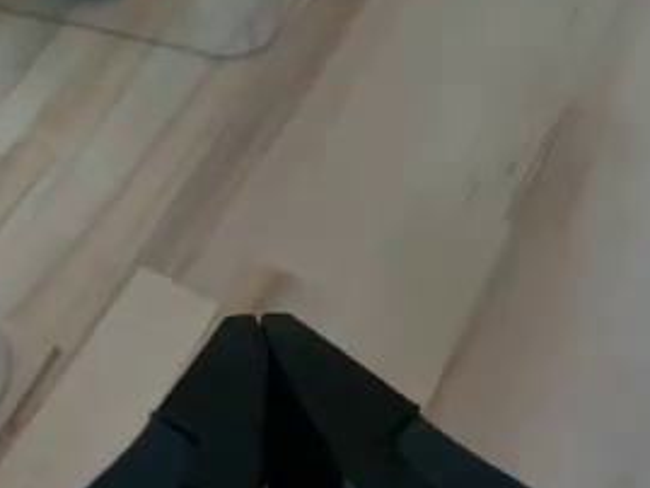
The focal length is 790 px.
What's the range from the camera to pixel (x=204, y=97), in inches? Tell me briefly. 15.4 inches.
Pixel (x=482, y=262) — depth, in inches? Tell me briefly. 13.8 inches, roughly.
What distance is pixel (x=619, y=320) from the camera at, in inches? Tell me briefly. Maybe 13.3 inches.
Which of pixel (x=639, y=469) and pixel (x=85, y=155) is at the front, depth-wise? Tell me briefly. Pretty sure it's pixel (x=639, y=469).
How far would I have to move to get from pixel (x=619, y=320) to pixel (x=85, y=155) in a straight line, in inches? Tell me briefly. Roughly 9.7 inches in a straight line.
What's the camera depth reading for pixel (x=370, y=30), in inches? Tell me briefly. About 16.2 inches from the camera.
Tell me how far into the scene pixel (x=167, y=175) sits, measured from the camera. (in inches) Tell me briefly. Approximately 14.5 inches.
